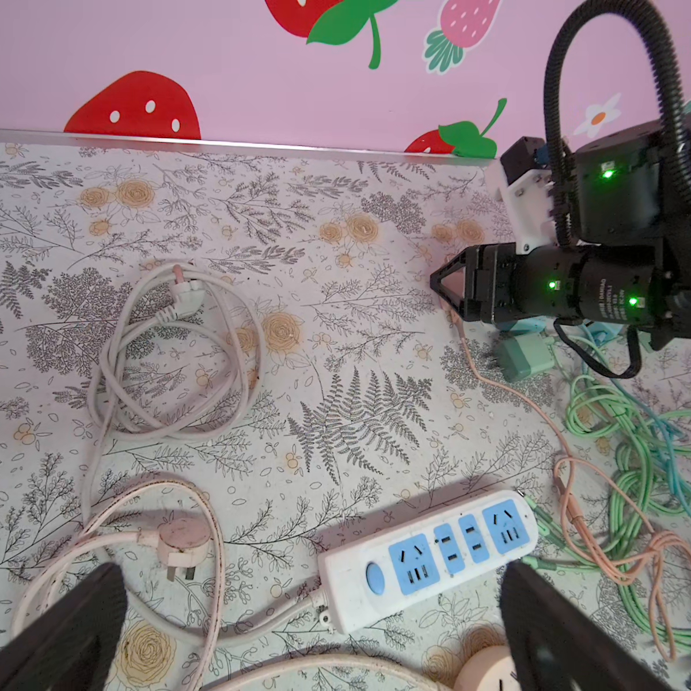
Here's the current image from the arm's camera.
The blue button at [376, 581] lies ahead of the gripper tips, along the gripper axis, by 130 mm.
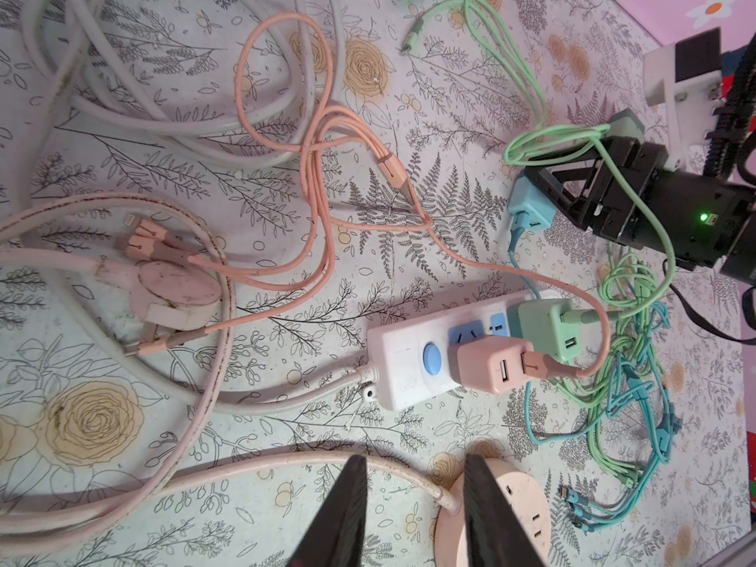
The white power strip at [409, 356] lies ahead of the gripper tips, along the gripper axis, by 121 mm.
